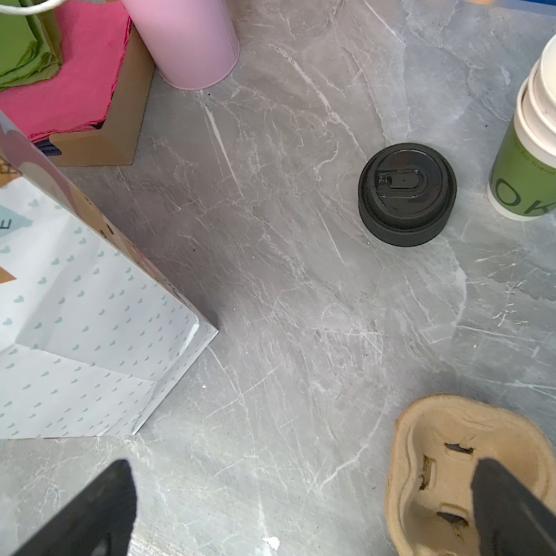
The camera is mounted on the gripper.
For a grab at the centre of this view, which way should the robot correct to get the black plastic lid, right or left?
right
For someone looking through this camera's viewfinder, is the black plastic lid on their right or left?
right
